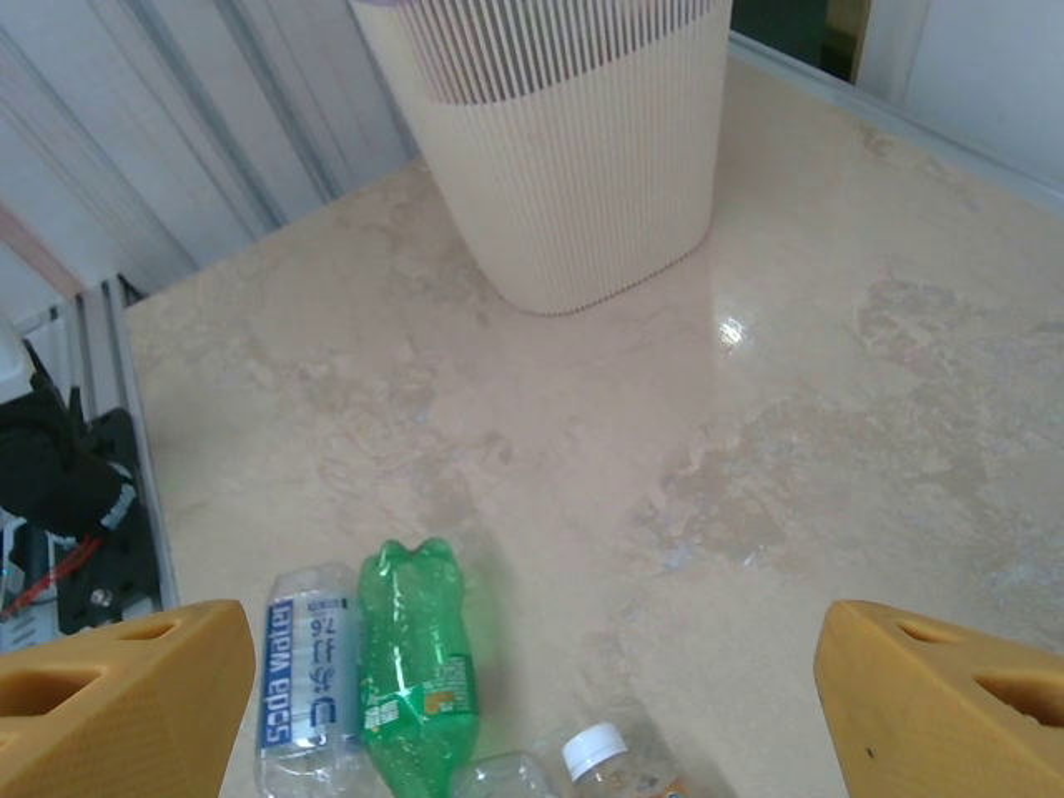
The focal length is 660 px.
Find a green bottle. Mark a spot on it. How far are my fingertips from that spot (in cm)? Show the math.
Where the fingertips would meet: at (532, 631), depth ≈ 9.4 cm
Green bottle: at (413, 667), depth ≈ 34.3 cm
Ahead = object depth - fingertip depth = 34.3 - 9.4 = 24.9 cm
Right of the fingertips ≈ -6.1 cm
Down from the fingertips ≈ 10.9 cm
Total distance = √(ahead² + right² + down²) = √(24.9² + (-6.1)² + 10.9²) = 27.9 cm
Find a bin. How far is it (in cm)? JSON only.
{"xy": [566, 150], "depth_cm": 42.1}
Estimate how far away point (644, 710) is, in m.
0.357
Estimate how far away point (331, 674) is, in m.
0.351
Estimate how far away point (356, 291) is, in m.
0.619
